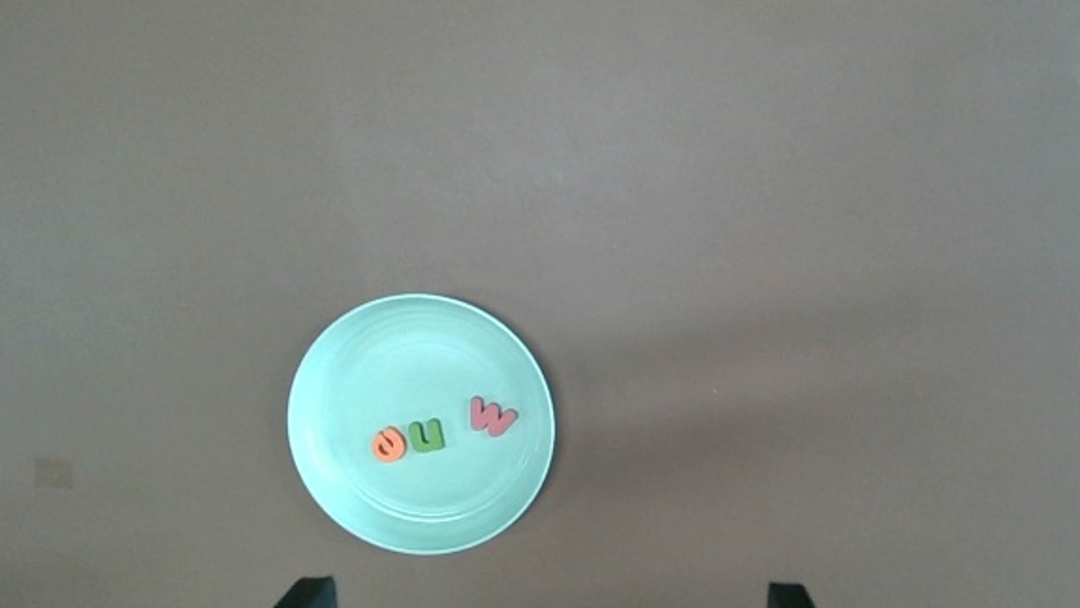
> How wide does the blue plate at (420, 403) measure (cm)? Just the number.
19.9
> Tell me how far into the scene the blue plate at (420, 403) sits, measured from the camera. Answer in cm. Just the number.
55.9
